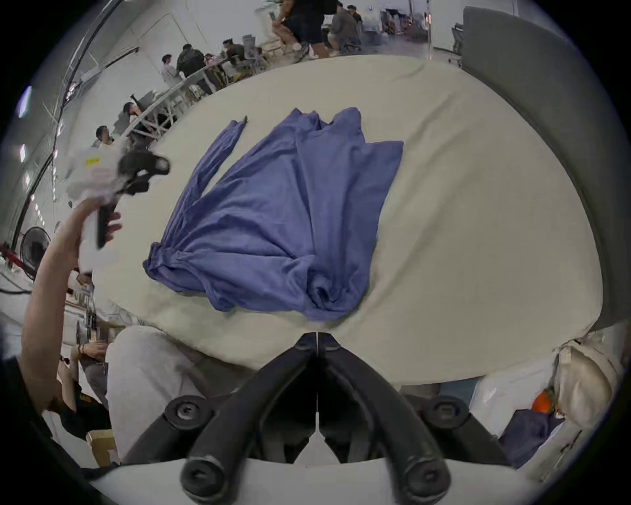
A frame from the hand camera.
depth at the spot at (x=396, y=271) ... 20 centimetres
camera depth of the spot at (x=324, y=311) ... 20 centimetres
foreground pick, the spot at (x=246, y=158) vs the spot at (x=256, y=271) ... The spot at (x=256, y=271)
